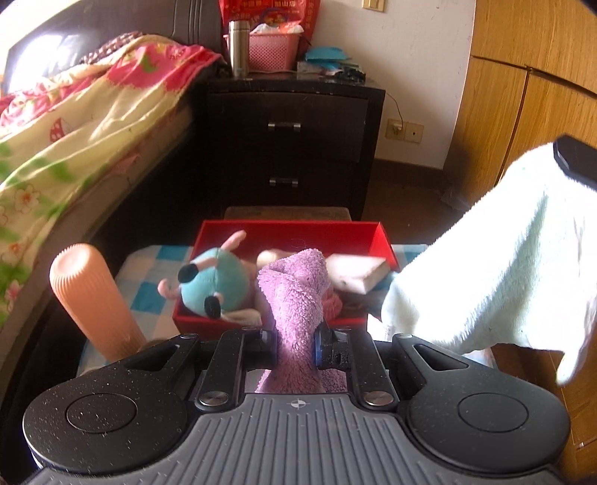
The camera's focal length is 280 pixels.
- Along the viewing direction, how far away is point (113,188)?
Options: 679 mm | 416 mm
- 416 mm
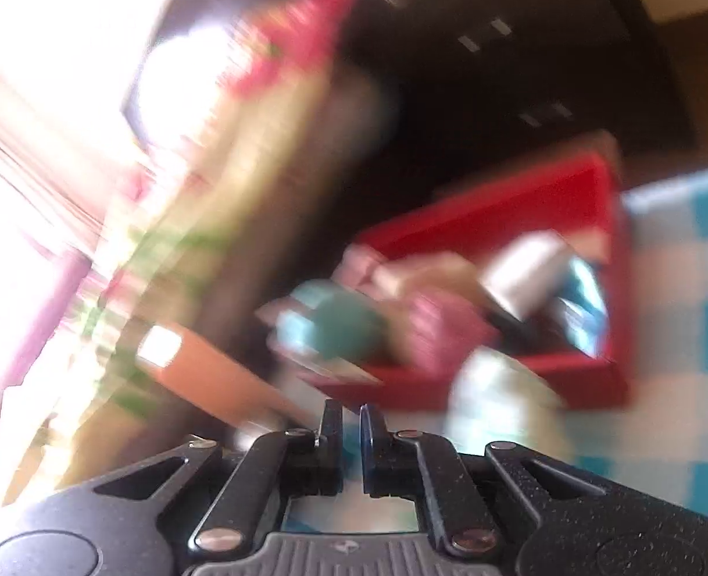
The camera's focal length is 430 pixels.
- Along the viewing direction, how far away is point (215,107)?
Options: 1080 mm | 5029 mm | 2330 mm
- 1080 mm
